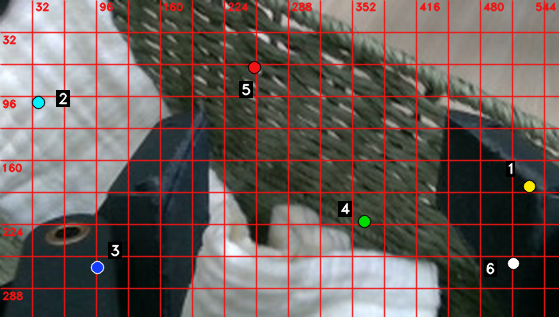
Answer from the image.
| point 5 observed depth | 7.2 inches. |
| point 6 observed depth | 3.0 inches. |
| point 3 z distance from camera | 2.4 inches. |
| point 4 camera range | 8.9 inches. |
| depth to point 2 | 5.4 inches. |
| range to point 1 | 2.9 inches. |
